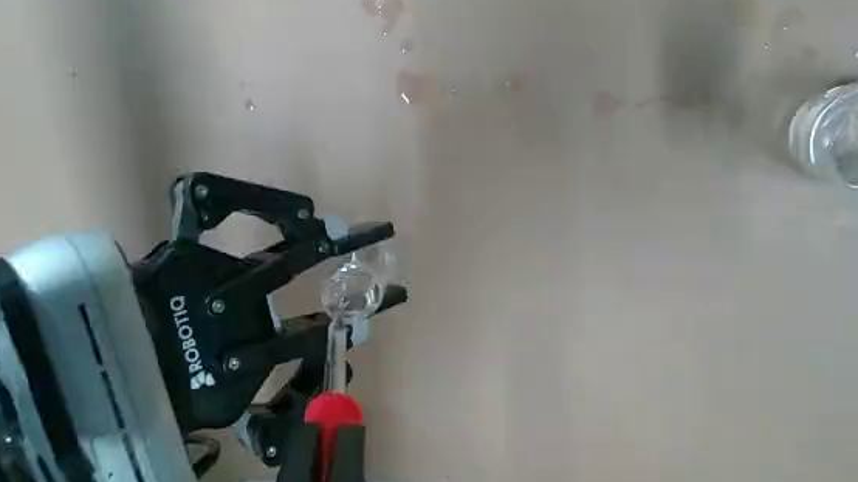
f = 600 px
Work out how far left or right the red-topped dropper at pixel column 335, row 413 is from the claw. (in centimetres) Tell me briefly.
Around 0.1 cm to the right.
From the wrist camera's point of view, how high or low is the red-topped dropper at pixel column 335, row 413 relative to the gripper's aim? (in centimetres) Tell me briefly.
The red-topped dropper at pixel column 335, row 413 is 1.2 cm up.
